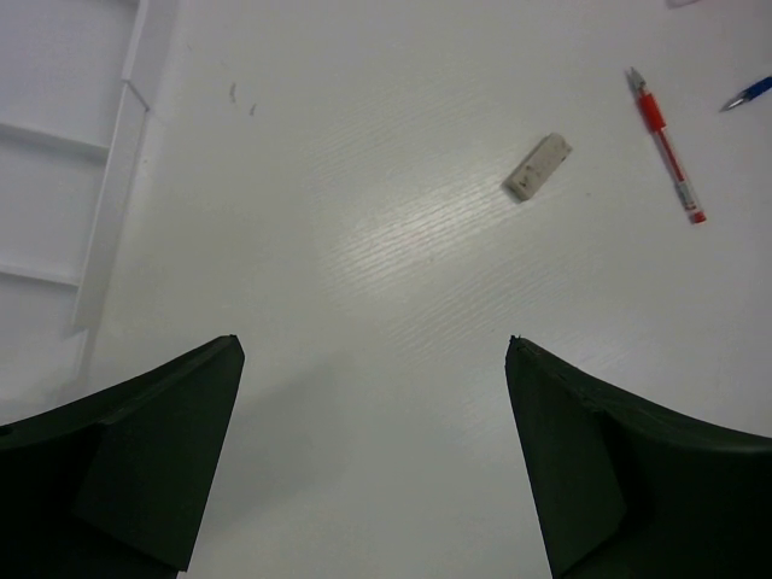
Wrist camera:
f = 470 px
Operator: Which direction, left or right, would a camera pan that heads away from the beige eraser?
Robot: left
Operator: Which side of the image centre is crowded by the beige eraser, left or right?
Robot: right
